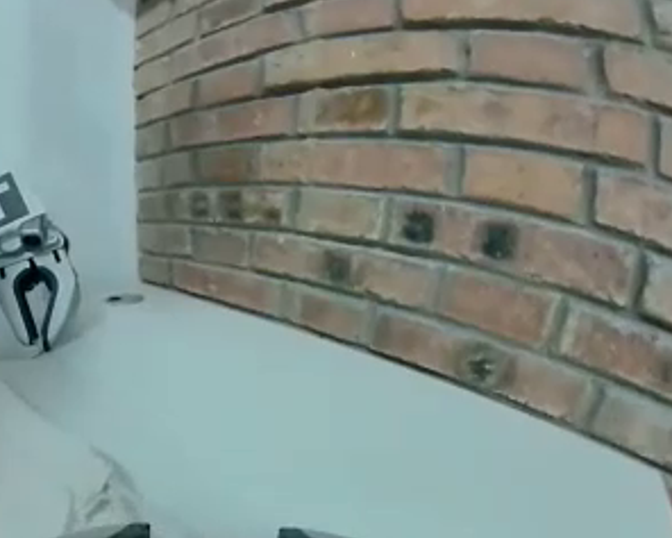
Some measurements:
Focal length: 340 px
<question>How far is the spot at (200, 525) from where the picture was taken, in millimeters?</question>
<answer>135 millimeters</answer>
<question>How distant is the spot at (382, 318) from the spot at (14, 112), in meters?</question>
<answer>0.629 meters</answer>
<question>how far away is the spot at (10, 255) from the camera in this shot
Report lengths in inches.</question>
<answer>9.5 inches</answer>
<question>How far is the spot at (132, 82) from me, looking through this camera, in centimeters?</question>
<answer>54.7 centimeters</answer>
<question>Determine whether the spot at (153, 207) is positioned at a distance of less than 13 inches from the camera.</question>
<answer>no</answer>
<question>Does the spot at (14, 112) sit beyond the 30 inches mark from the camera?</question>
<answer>no</answer>
